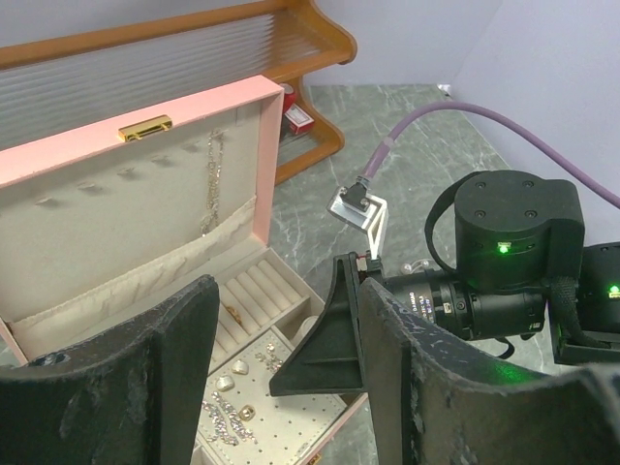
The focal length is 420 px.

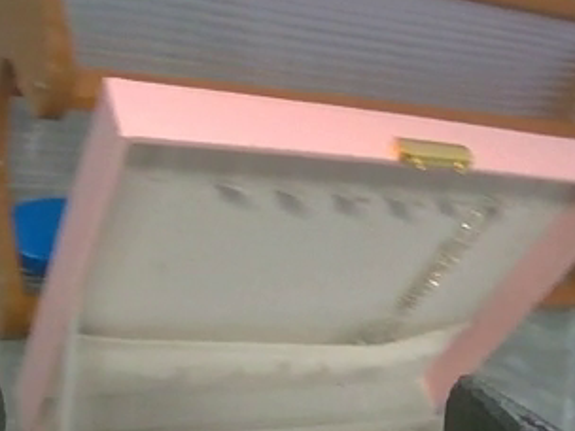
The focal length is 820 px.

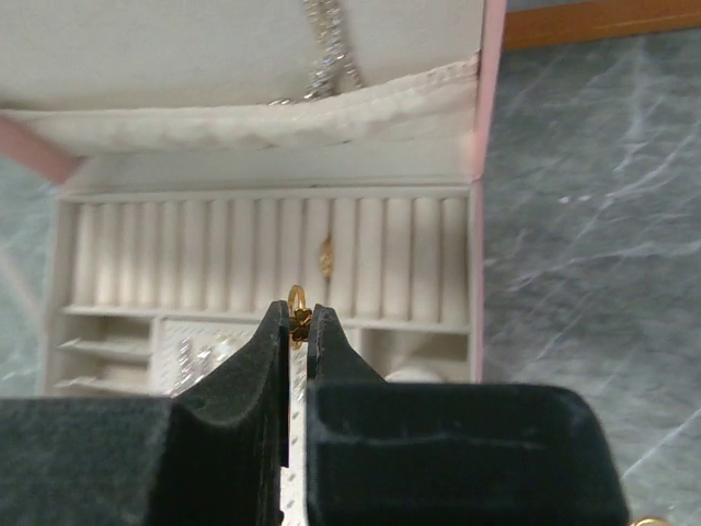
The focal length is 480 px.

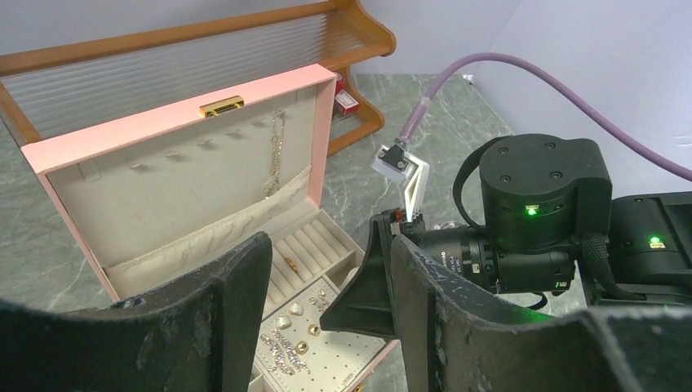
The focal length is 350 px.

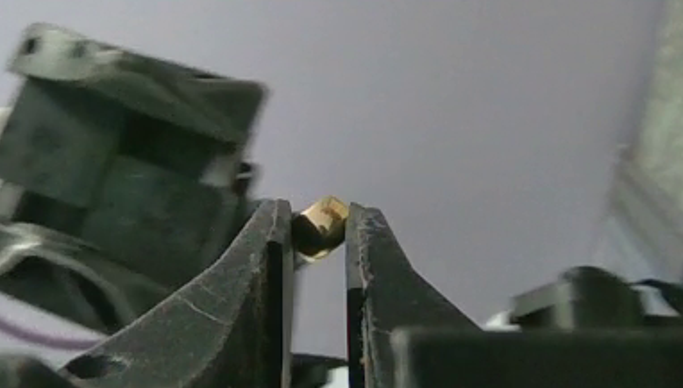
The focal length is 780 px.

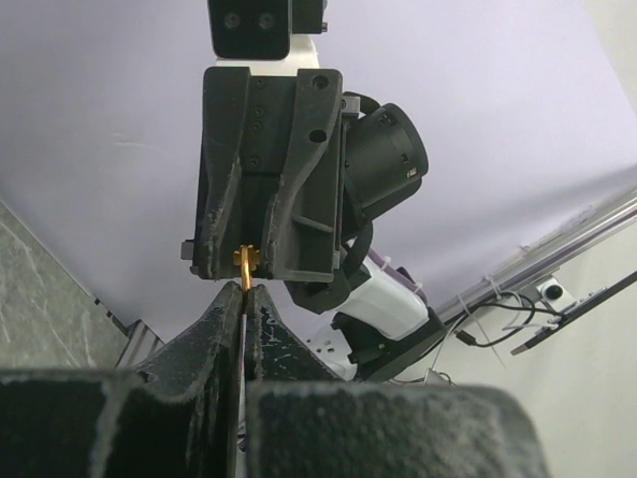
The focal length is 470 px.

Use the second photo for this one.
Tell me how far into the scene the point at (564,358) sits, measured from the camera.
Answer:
It's 64.3 centimeters away.
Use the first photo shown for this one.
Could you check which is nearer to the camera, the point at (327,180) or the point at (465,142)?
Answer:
The point at (327,180) is in front.
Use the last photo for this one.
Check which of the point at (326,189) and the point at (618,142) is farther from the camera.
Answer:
The more distant is the point at (618,142).
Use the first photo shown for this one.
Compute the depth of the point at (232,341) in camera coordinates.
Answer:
Maybe 37.2 centimeters.
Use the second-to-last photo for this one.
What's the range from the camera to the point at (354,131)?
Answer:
The depth is 74.5 centimeters.
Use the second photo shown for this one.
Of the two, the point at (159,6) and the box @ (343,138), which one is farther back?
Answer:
The point at (159,6).
